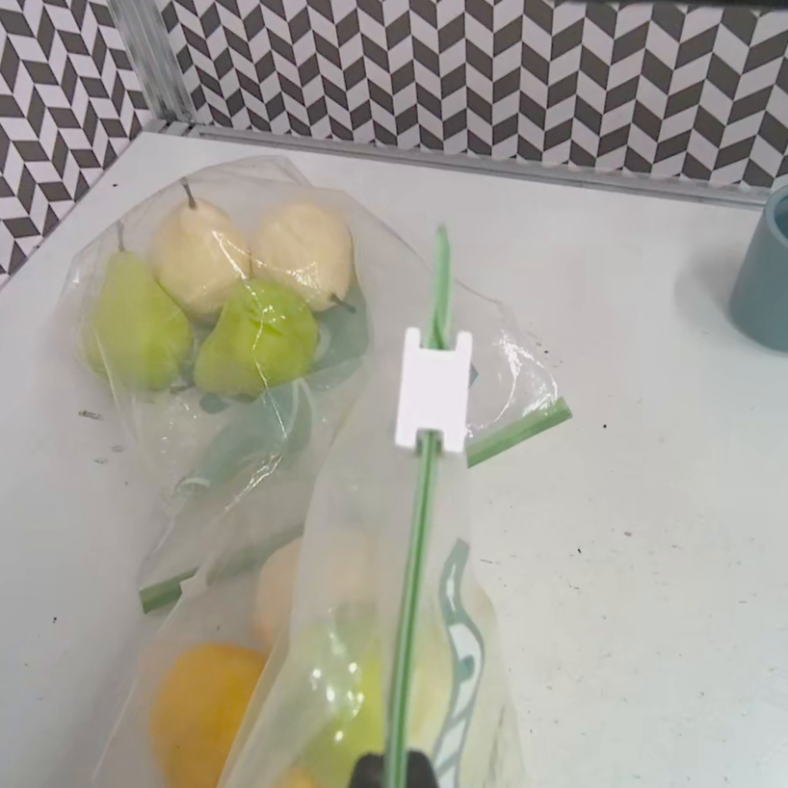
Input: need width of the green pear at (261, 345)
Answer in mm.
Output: approx. 63 millimetres
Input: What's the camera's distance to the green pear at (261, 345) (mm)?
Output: approx. 396 millimetres
